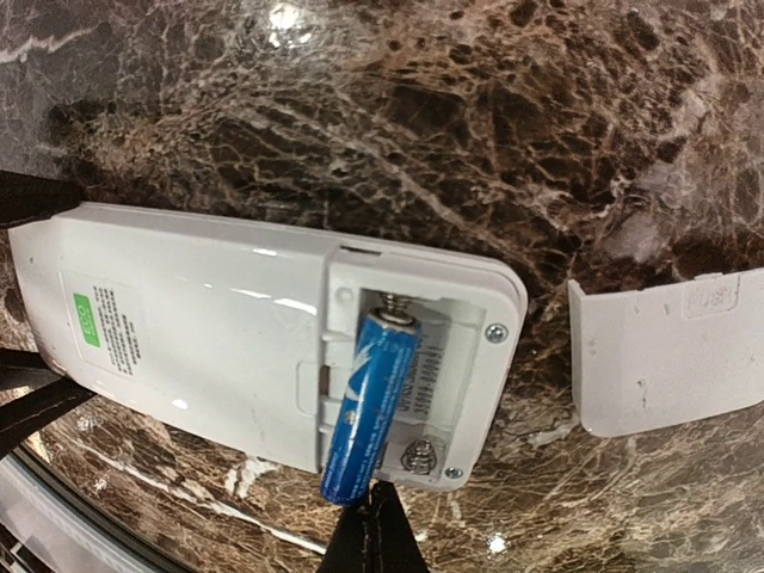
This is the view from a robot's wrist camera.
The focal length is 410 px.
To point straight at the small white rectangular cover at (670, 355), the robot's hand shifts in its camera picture up.
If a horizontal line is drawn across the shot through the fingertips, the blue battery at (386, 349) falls above it.
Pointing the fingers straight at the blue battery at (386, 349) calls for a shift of 2 millimeters right and 48 millimeters up.
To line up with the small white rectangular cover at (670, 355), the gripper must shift right.
